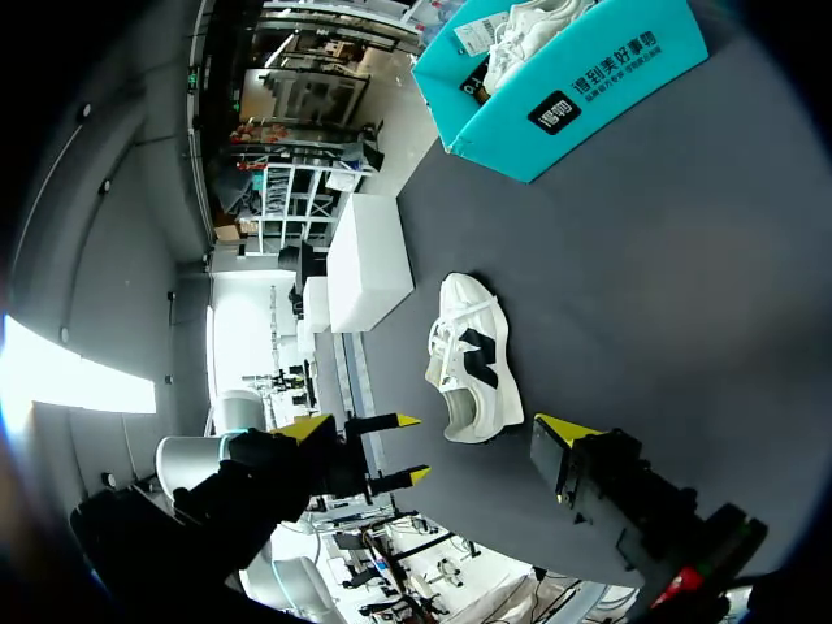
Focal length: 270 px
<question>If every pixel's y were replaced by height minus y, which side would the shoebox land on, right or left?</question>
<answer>Right</answer>
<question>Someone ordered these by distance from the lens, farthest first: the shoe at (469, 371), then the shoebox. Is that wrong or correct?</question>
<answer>Correct</answer>
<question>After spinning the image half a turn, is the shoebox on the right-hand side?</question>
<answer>No</answer>
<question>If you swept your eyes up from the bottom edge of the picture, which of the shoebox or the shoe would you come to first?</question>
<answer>The shoe</answer>
